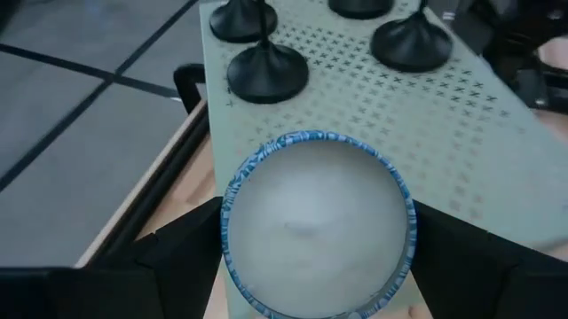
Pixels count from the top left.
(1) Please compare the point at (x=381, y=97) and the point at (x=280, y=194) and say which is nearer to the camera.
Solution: the point at (x=280, y=194)
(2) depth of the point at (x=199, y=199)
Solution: 14.4 in
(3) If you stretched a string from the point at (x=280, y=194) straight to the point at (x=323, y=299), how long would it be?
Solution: 1.5 in
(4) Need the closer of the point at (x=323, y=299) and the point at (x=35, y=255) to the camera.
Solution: the point at (x=323, y=299)
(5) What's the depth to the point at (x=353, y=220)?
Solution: 3.8 in
